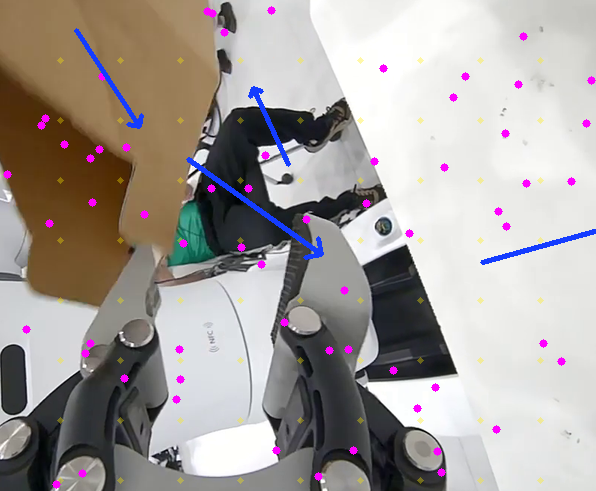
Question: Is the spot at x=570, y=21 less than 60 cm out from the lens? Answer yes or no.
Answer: Yes

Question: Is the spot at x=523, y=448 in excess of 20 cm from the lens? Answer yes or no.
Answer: Yes

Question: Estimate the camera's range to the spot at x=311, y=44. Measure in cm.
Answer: Roughly 162.9 cm

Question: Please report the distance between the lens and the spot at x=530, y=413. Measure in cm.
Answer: Roughly 35.4 cm

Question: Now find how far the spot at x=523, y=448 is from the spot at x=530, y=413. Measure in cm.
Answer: Roughly 3.8 cm

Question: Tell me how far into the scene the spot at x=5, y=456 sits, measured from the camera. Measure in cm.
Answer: Roughly 6.0 cm

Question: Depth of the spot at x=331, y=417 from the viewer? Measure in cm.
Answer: Roughly 7.2 cm

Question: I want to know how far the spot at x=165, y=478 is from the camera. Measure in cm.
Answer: Roughly 5.7 cm

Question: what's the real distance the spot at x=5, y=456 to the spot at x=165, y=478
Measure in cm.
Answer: Roughly 3.5 cm

